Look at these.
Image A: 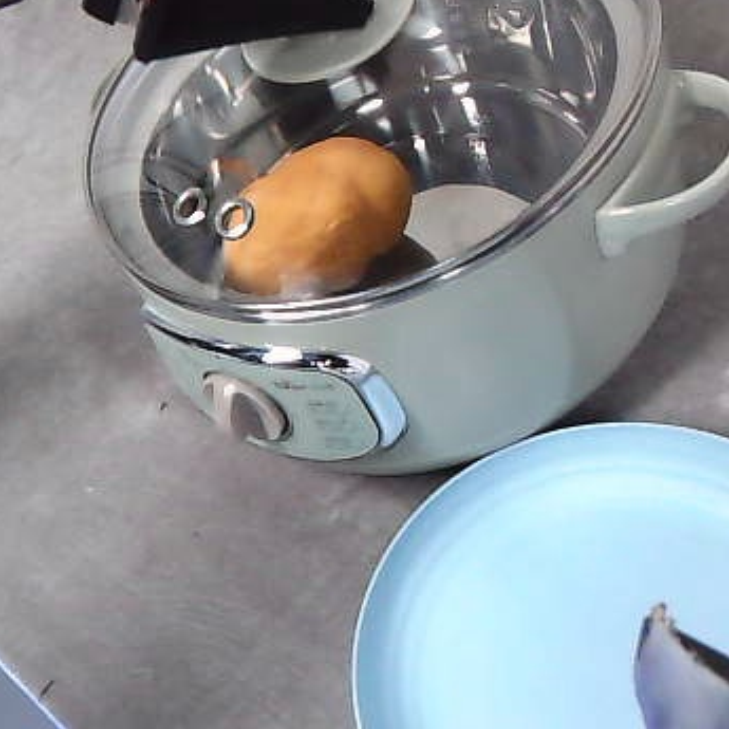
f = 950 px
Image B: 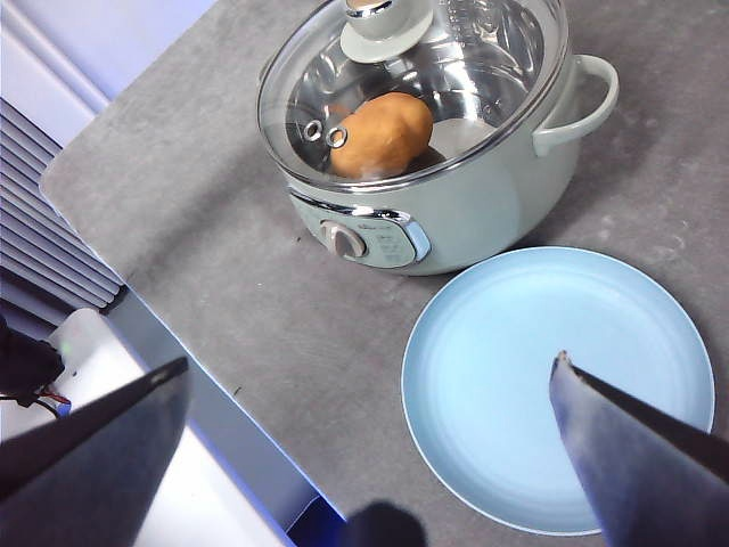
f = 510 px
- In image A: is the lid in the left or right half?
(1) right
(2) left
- 1
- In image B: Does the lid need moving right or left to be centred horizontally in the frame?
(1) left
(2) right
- 1
